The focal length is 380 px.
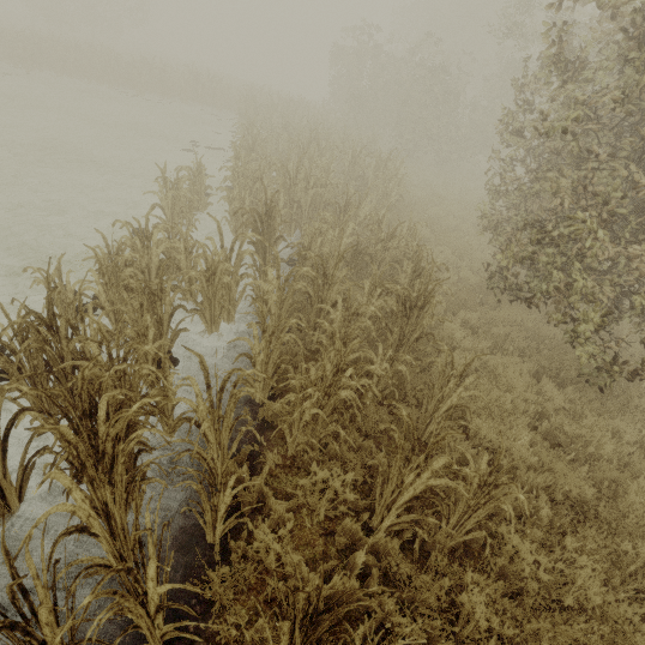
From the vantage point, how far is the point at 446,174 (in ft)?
62.2

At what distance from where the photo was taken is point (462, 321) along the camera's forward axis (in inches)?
307

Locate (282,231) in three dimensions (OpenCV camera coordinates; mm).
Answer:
(-907, -2062, 8526)

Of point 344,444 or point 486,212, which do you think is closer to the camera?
point 344,444

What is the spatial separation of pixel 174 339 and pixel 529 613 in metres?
4.96

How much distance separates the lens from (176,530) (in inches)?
149

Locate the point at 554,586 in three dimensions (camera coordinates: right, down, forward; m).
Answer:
(2.20, 2.49, 3.84)

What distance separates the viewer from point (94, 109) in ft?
56.8

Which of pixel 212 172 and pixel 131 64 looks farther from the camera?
pixel 131 64

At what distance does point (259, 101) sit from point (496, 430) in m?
23.4

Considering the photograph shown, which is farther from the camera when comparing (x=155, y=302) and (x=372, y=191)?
(x=372, y=191)

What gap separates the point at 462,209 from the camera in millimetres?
14350

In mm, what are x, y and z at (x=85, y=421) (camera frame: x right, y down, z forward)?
(-1822, 751, 2981)

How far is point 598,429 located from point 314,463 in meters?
4.09

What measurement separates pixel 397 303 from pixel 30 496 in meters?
4.61

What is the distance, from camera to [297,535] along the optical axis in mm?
3956

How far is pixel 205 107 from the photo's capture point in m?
23.1

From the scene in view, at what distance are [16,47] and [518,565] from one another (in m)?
29.6

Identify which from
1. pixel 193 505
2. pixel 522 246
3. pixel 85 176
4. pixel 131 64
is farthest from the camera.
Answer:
pixel 131 64

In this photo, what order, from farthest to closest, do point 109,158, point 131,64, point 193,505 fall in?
1. point 131,64
2. point 109,158
3. point 193,505

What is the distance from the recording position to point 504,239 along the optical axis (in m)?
7.72

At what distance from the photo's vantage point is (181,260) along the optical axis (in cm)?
626

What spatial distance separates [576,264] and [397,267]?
271 cm
